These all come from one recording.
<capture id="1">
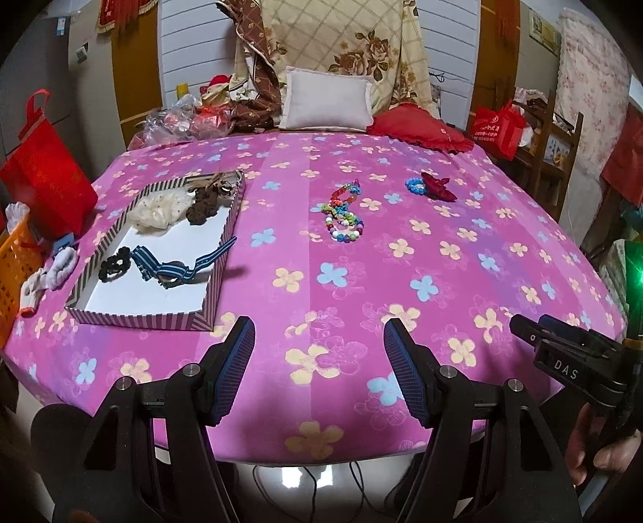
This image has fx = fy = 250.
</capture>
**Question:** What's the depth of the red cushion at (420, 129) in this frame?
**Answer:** roughly 76.2 cm

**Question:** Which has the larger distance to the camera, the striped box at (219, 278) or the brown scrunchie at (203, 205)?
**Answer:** the brown scrunchie

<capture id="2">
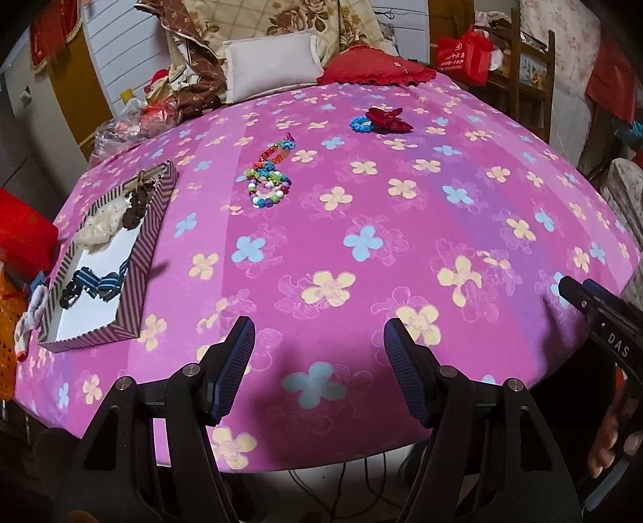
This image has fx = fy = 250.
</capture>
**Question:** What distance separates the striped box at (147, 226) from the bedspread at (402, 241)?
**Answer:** roughly 30.3 cm

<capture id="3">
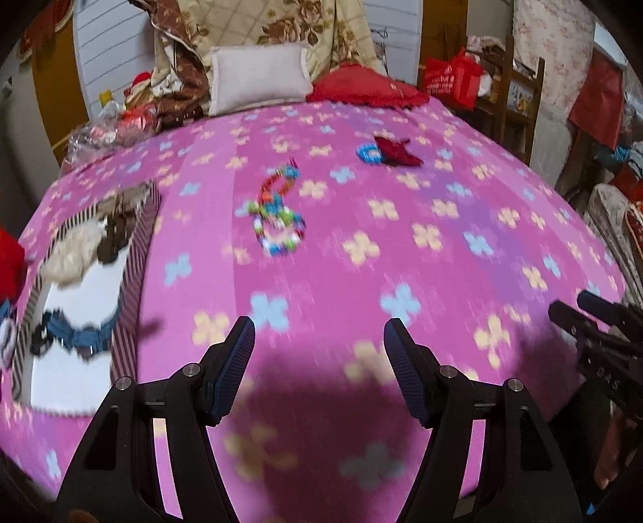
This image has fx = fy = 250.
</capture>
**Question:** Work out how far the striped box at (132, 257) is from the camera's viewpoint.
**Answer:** roughly 21.0 cm

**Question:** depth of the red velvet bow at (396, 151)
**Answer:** roughly 36.1 cm

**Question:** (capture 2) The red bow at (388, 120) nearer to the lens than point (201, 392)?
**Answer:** no

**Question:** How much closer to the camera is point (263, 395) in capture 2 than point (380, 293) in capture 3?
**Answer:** 5.7 cm

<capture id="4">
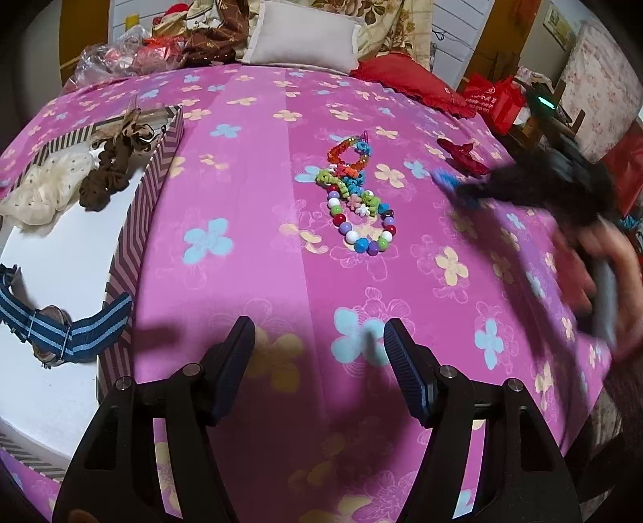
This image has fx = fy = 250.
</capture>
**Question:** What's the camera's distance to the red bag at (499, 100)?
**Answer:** roughly 75.0 cm

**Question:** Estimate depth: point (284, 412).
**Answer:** roughly 10.9 cm

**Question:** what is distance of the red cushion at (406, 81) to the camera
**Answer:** roughly 56.4 cm

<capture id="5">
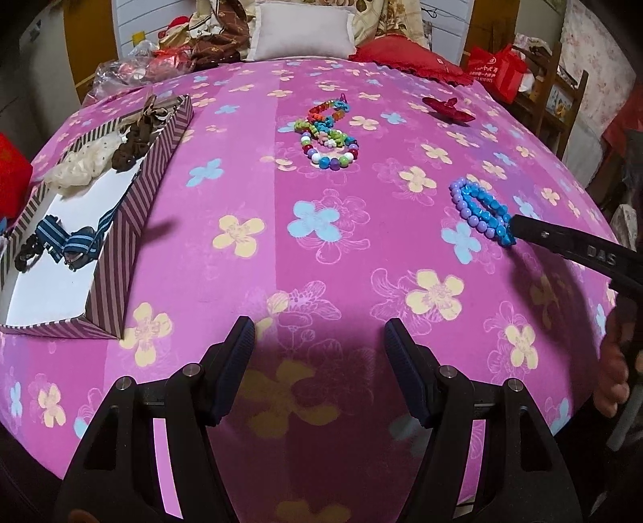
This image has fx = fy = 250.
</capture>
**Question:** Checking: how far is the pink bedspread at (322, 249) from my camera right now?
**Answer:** roughly 15.8 cm

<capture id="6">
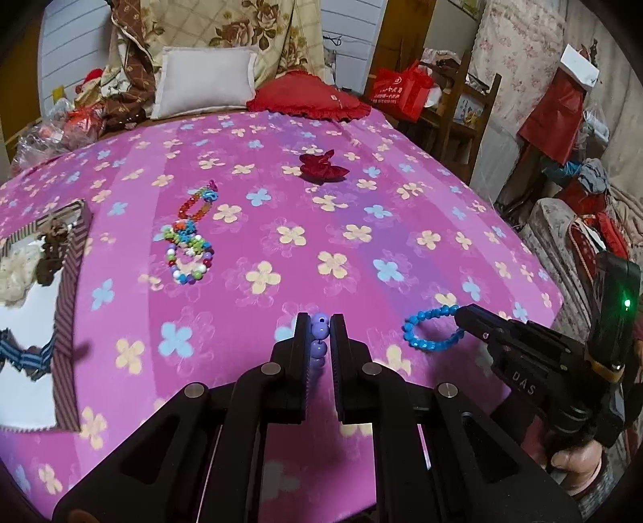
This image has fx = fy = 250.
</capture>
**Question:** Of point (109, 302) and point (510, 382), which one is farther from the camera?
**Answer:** point (109, 302)

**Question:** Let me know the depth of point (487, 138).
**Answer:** roughly 113.3 cm

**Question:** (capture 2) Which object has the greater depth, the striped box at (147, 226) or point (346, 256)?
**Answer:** the striped box at (147, 226)

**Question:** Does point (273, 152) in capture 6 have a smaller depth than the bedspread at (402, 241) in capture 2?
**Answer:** no

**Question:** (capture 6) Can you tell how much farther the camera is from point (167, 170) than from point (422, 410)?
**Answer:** roughly 31.1 cm

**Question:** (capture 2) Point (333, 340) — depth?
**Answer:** roughly 18.0 cm

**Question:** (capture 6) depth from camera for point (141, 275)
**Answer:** roughly 23.0 cm

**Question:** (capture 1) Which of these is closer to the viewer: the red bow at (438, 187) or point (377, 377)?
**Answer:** point (377, 377)

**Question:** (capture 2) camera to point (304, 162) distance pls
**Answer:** roughly 33.9 cm

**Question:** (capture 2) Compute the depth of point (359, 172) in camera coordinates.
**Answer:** roughly 30.6 cm

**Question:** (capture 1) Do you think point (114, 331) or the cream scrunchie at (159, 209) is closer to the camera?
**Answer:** point (114, 331)

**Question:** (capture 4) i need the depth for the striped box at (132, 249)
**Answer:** roughly 11.8 cm

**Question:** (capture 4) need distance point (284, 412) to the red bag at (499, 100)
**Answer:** roughly 138.6 cm

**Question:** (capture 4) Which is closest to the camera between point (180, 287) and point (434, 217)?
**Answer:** point (180, 287)

